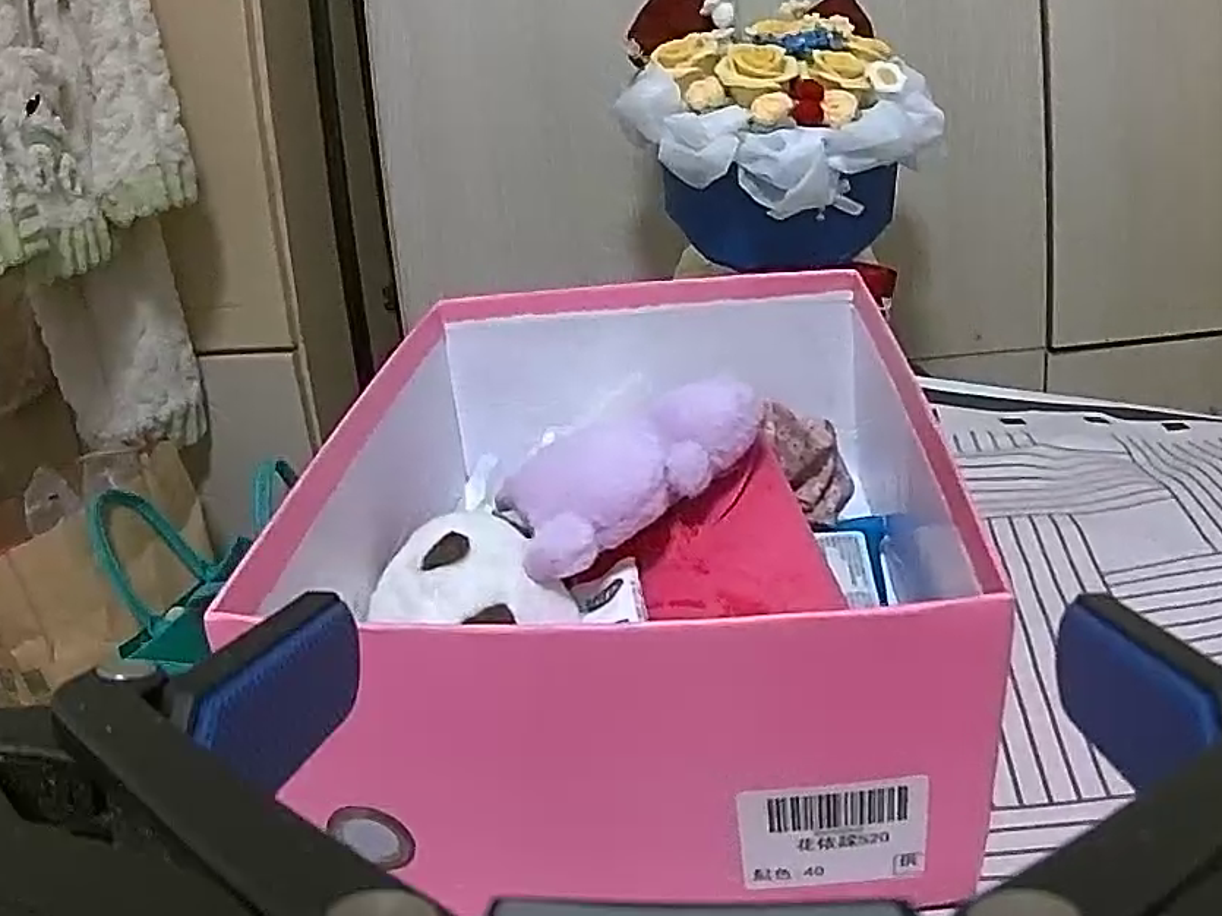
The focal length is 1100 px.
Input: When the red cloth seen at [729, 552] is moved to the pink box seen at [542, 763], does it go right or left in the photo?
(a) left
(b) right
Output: a
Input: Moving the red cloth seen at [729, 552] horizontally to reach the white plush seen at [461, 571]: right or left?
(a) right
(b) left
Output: b
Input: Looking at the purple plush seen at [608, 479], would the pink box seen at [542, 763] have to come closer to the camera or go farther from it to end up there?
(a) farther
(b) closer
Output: a
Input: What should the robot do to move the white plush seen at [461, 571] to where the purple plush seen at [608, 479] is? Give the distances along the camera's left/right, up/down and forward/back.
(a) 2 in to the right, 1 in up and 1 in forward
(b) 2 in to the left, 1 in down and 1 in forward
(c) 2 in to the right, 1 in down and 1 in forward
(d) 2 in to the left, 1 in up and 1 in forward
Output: a
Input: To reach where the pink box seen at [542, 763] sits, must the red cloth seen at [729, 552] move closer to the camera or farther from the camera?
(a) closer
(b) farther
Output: a
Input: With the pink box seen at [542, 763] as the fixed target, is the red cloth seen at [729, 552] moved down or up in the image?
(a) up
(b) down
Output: b
